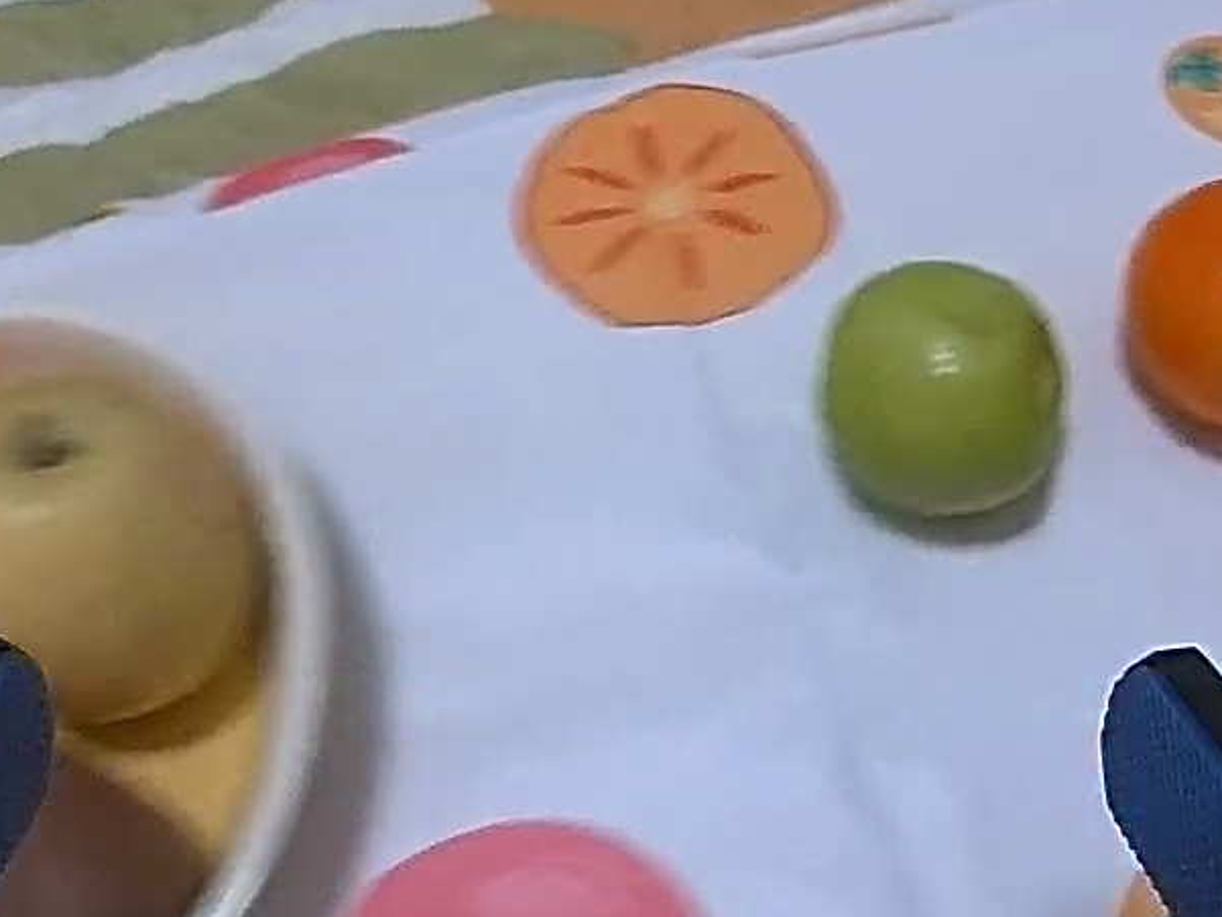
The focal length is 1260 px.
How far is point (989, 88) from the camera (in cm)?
34.4
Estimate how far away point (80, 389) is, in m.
0.24
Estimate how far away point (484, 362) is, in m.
0.30
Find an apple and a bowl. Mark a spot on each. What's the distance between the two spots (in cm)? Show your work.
Apple: pixel (938, 375), depth ≈ 23.5 cm
Bowl: pixel (169, 751), depth ≈ 24.3 cm
Gap across the image ≈ 17.6 cm
Depth gap = 24.3 - 23.5 = 0.8 cm
Total distance = √(gap across the image² + depth gap²) = √(17.6² + 0.8²) = 17.6 cm
